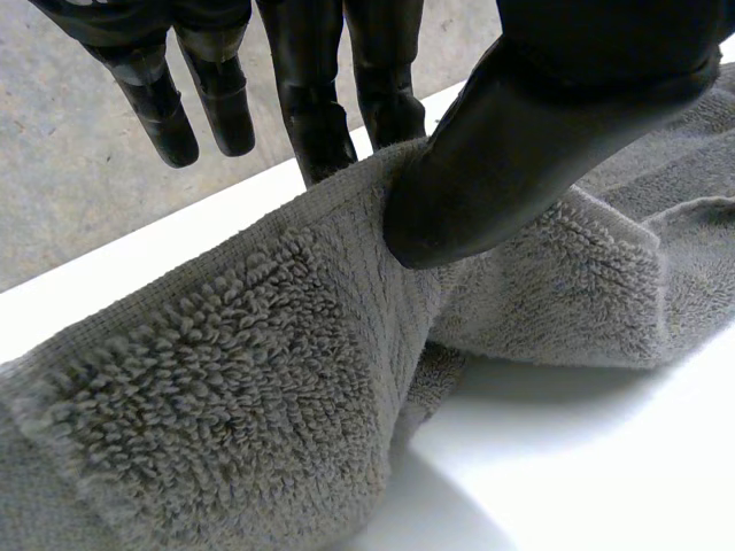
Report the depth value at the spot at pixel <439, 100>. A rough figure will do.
Roughly 81 cm.
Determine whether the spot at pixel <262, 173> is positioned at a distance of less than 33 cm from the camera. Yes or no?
no
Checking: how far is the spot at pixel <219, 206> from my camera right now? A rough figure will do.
Depth: 63 cm.
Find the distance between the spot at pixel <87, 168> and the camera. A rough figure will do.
I'd say 58 cm.
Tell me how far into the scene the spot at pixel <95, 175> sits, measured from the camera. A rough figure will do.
Roughly 59 cm.
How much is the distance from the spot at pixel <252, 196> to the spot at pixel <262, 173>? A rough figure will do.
That's roughly 8 cm.
